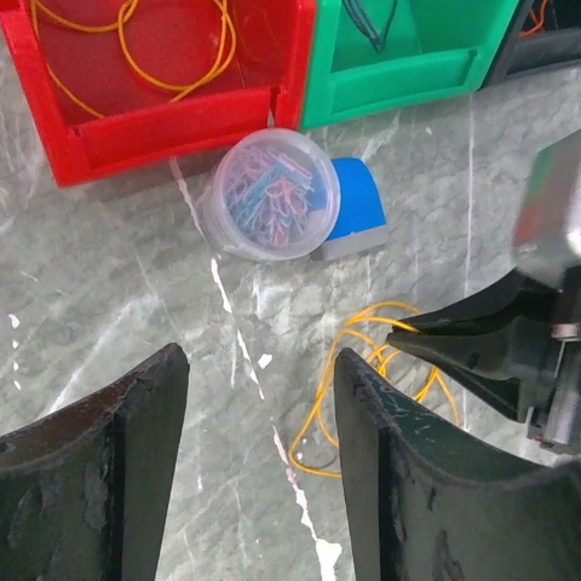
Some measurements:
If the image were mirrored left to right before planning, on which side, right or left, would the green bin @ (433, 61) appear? Left.
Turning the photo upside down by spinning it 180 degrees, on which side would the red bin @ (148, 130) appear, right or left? Right.
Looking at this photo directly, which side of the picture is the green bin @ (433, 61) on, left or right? Right.
